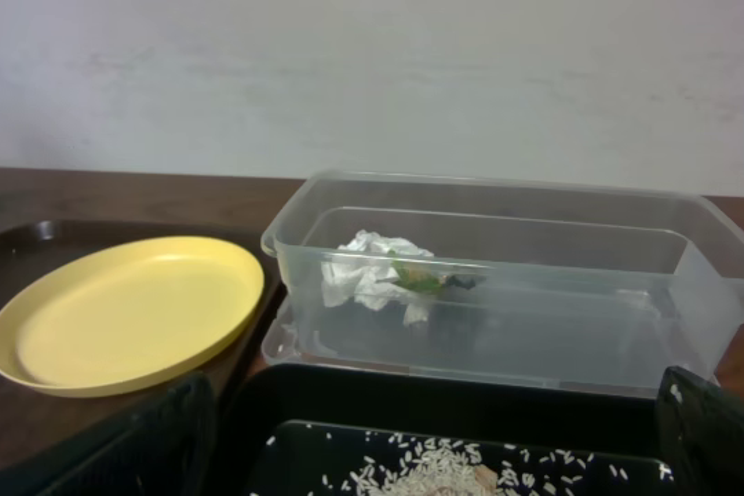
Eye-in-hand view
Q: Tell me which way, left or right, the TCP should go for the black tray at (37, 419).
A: left
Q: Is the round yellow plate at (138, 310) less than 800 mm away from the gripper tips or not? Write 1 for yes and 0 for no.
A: 1
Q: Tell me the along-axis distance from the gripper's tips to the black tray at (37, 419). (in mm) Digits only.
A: 130
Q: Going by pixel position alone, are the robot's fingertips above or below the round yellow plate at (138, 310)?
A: below
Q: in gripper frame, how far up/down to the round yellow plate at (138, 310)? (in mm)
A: down: 127
